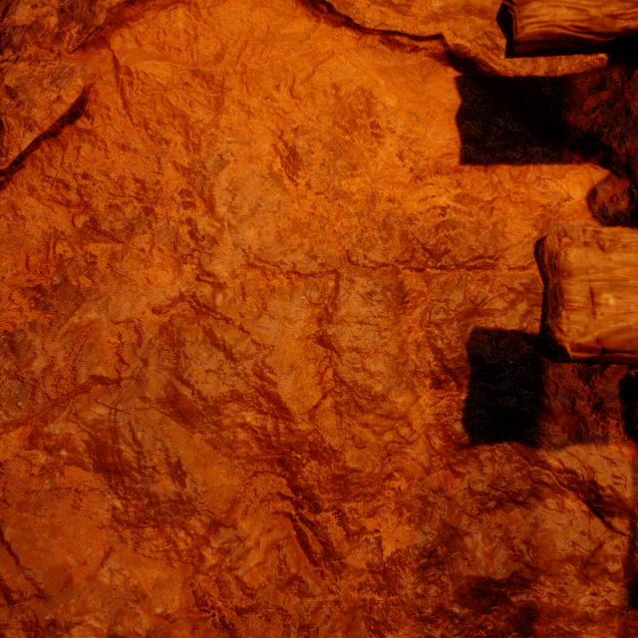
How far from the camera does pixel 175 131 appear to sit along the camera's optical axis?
100 centimetres

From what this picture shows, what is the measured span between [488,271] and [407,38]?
32.3 inches

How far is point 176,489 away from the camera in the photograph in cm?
91

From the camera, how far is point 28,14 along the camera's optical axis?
110 centimetres

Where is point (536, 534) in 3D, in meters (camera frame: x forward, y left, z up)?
(0.96, -0.66, -0.65)

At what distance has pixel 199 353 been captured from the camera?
3.05 feet

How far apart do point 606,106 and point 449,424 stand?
3.59 ft

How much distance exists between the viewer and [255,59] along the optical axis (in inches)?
39.8

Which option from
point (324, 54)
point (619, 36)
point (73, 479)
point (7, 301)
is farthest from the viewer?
point (324, 54)

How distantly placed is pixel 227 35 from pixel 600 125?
1.20 m

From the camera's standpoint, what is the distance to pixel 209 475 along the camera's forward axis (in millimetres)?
928

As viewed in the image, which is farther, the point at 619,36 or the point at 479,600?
the point at 479,600

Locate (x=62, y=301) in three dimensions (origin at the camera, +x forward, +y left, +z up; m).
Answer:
(0.95, 0.76, 0.05)

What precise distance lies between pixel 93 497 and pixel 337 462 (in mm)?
670

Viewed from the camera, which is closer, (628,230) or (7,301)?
(628,230)

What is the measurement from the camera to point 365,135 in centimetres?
99

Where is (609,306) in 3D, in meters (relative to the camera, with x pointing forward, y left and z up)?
(0.58, -0.53, 0.02)

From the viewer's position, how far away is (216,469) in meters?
0.93

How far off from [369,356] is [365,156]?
609 mm

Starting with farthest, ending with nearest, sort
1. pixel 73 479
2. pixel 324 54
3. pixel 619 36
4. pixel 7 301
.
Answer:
1. pixel 324 54
2. pixel 7 301
3. pixel 73 479
4. pixel 619 36

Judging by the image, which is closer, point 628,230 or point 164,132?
point 628,230

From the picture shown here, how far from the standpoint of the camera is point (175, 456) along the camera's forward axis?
2.99 ft

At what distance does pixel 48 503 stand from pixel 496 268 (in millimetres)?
1429
